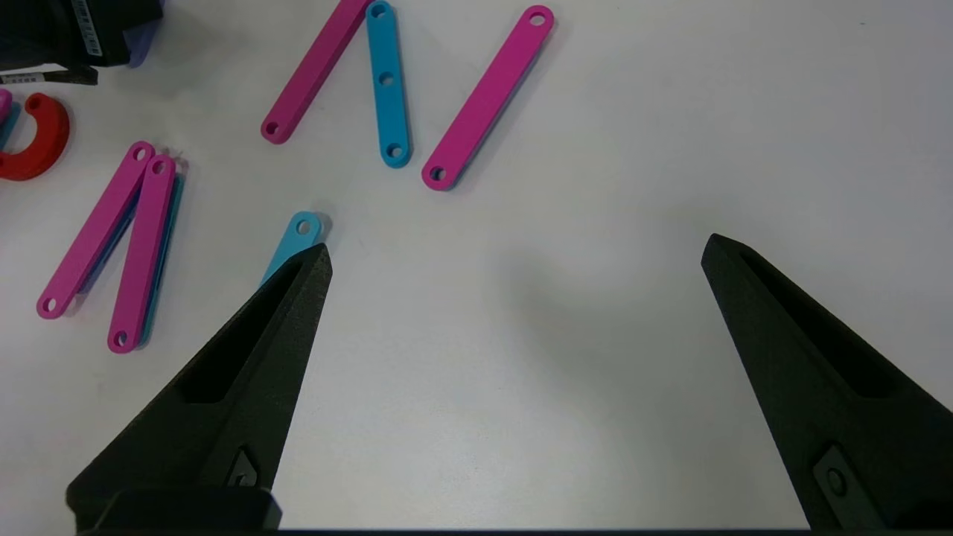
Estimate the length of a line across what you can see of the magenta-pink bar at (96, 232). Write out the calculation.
Physical size ≈ 12.9 cm
Edge pixels: (45, 318), (150, 144)
Size in the image = √((150 − 45)² + (318 − 144)²) = 203 px
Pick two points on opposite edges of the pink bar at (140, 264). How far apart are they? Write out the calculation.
Physical size ≈ 12.8 cm
Edge pixels: (121, 353), (165, 155)
Size in the image = √((165 − 121)² + (353 − 155)²) = 203 px
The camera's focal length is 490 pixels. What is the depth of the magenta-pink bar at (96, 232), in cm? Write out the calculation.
Distance = focal length × physical size / size in the image = 490 × 12.9 / 203 = 31.1 cm
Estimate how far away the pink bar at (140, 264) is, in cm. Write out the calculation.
Distance = focal length × physical size / size in the image = 490 × 12.8 / 203 = 30.9 cm
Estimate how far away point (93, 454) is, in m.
0.293
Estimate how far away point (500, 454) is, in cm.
25.3
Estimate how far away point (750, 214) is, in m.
0.258
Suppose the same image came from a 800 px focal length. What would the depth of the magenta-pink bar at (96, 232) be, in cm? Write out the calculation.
Distance = focal length × physical size / size in the image = 800 × 12.9 / 203 = 50.8 cm
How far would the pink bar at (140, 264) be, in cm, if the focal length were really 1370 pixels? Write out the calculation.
Distance = focal length × physical size / size in the image = 1370 × 12.8 / 203 = 86.4 cm
